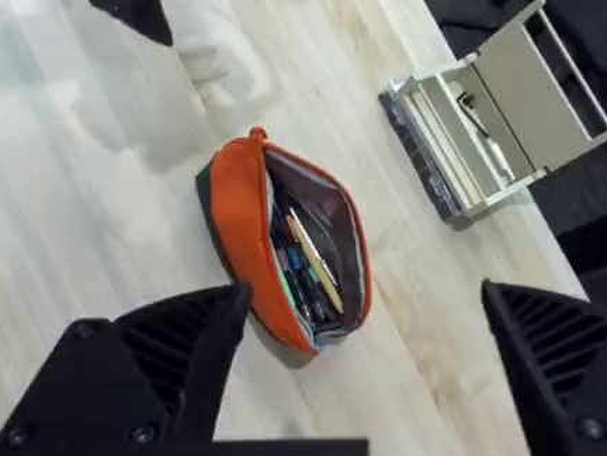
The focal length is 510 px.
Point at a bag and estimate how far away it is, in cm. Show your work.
Position in the image: (288, 261)
Endpoints: (231, 141), (350, 332)
Size in pixels = √((350 − 231)² + (332 − 141)²) = 225 px
Real size ≈ 21.8 cm
Distance = focal length × real size ÷ size in pixels = 510 × 21.8 ÷ 225 = 49.4 cm
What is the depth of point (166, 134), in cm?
53.5
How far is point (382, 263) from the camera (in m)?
0.60
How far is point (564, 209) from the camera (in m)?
2.11
